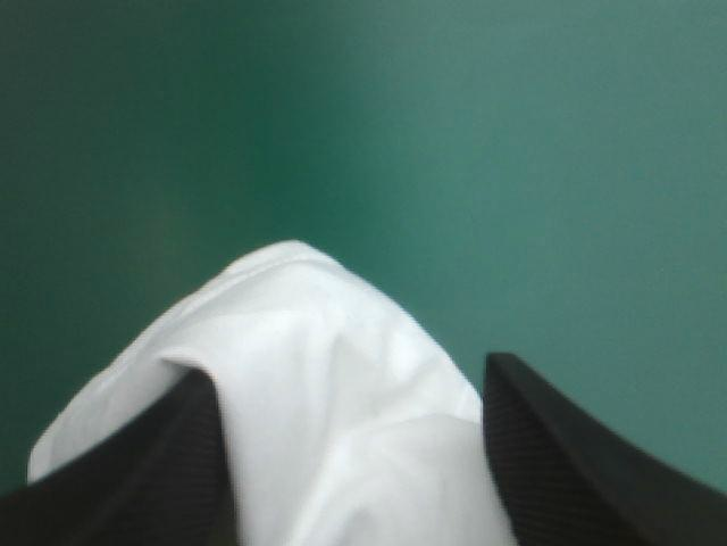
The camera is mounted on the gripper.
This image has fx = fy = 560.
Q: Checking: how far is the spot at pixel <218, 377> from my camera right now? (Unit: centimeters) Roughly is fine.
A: Seen from the camera, the spot at pixel <218, 377> lies at a depth of 11cm.
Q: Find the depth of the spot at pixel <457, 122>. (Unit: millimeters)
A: From the viewpoint of this photo, the spot at pixel <457, 122> is 201mm away.
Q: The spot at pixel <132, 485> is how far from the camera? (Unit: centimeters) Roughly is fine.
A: From where the picture was taken, the spot at pixel <132, 485> is about 7cm away.
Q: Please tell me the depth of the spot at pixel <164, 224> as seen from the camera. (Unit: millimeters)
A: Seen from the camera, the spot at pixel <164, 224> lies at a depth of 204mm.
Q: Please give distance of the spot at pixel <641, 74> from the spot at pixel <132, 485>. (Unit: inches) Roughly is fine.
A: A string stretched from the spot at pixel <641, 74> to the spot at pixel <132, 485> would measure 8in.
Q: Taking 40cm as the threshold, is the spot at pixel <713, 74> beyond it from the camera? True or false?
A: false
